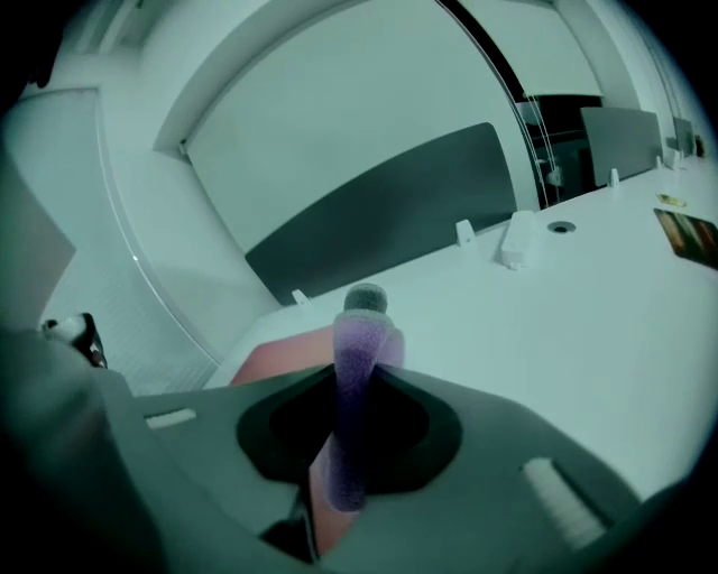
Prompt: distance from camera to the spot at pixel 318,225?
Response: 44.1 centimeters

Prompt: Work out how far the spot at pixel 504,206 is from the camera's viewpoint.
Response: 33.2 centimeters

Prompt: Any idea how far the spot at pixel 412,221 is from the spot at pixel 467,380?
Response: 35.9 centimeters

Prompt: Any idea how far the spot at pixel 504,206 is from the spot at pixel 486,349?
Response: 38.4 centimeters

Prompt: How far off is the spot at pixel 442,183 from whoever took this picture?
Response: 33.9 centimeters

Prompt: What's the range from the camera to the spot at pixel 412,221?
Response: 40.0 centimeters

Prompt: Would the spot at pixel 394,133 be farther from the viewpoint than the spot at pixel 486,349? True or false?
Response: true

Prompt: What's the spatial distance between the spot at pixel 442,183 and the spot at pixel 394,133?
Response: 28.6 centimeters

